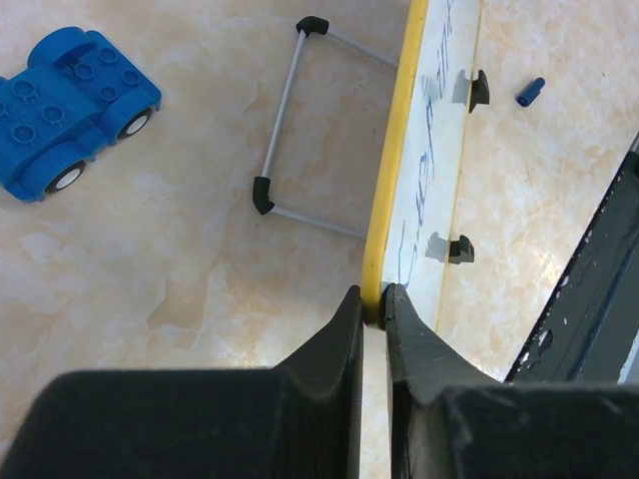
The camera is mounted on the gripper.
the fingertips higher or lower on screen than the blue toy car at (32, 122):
Lower
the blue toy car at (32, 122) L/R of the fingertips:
Left
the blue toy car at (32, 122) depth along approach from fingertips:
3.9 inches
